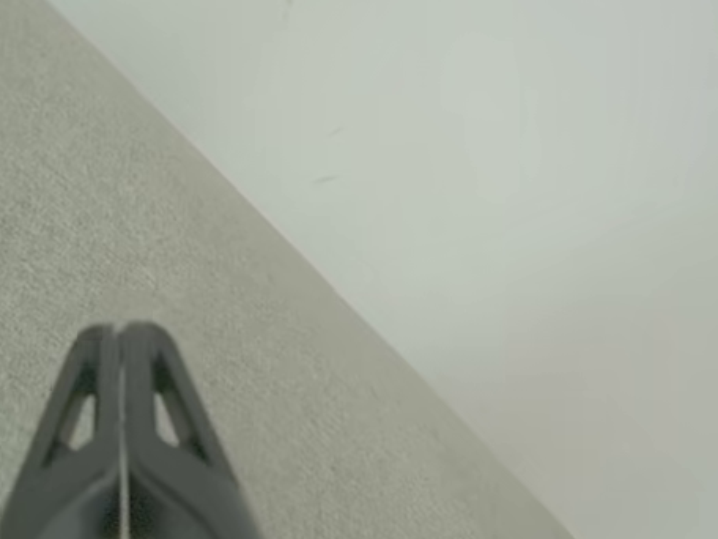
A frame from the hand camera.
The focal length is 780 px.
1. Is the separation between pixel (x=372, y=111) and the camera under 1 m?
Yes.
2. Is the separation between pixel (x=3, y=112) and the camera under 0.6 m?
Yes.
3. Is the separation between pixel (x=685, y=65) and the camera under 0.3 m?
No.
